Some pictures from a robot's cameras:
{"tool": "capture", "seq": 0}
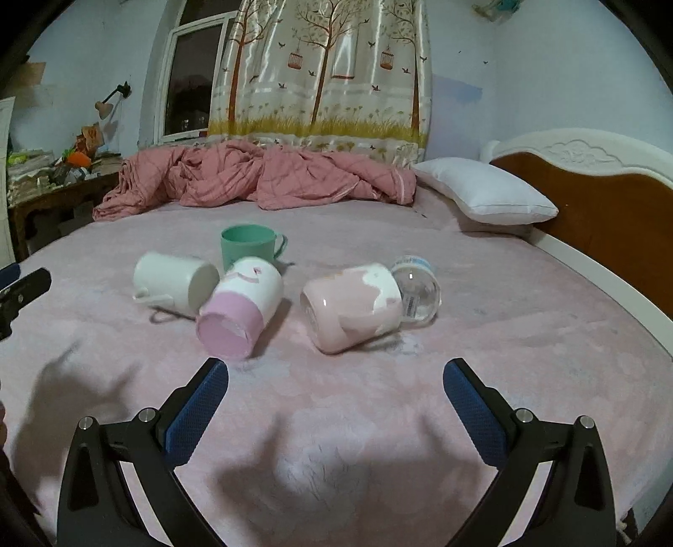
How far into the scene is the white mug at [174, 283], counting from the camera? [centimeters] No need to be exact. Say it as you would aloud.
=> Twenty-seven centimetres
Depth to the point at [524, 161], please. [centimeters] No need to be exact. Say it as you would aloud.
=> Eighty-six centimetres
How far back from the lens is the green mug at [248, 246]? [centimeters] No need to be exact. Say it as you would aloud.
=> Thirty-six centimetres
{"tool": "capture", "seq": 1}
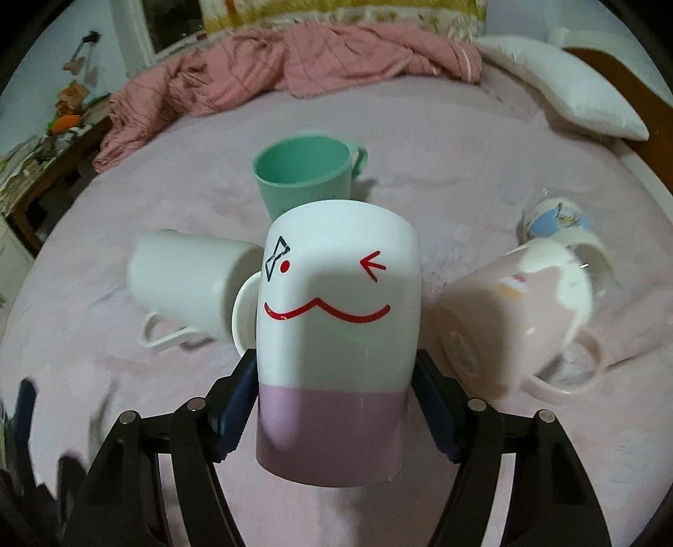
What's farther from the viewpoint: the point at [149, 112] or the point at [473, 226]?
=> The point at [149, 112]
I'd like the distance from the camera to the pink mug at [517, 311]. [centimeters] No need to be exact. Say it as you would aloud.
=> Eleven centimetres
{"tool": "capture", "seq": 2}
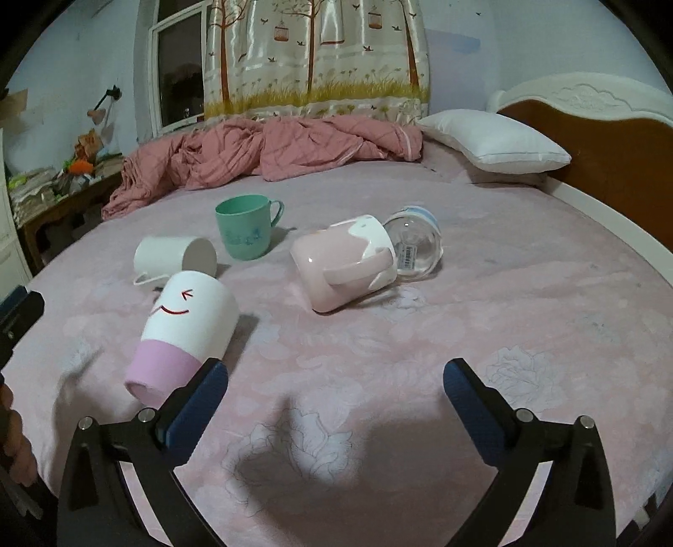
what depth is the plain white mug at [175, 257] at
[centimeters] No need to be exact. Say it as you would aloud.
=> Twenty-eight centimetres
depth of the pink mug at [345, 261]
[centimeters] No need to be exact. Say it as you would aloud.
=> Twenty-four centimetres
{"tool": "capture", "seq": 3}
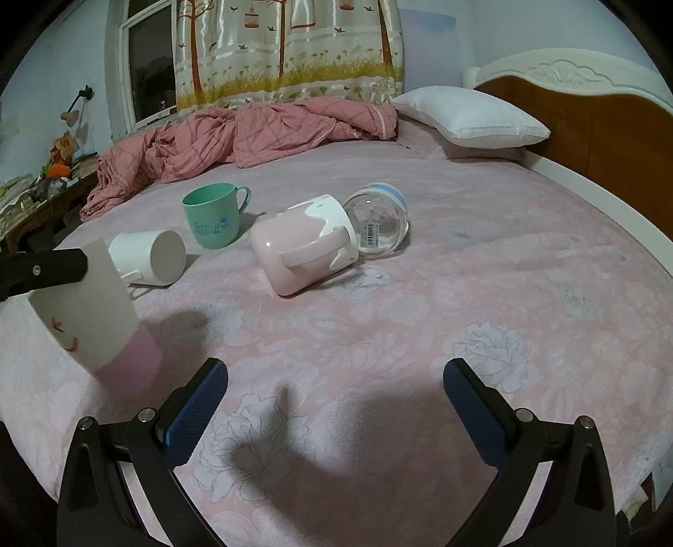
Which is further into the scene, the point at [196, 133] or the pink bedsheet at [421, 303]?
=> The point at [196, 133]
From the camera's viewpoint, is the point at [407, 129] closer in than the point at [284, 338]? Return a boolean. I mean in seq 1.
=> False
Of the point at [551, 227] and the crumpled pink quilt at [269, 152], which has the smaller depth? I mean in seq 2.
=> The point at [551, 227]
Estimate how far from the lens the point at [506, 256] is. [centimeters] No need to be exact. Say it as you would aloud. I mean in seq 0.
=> Sixty-three centimetres
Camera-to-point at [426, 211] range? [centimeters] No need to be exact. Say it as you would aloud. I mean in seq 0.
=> One hundred four centimetres
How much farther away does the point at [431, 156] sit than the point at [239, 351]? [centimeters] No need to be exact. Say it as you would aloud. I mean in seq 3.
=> Fifty-four centimetres
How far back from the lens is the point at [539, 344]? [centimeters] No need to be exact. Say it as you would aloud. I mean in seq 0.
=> Twenty-seven centimetres
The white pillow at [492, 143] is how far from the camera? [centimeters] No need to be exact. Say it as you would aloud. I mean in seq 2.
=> Fifty-eight centimetres
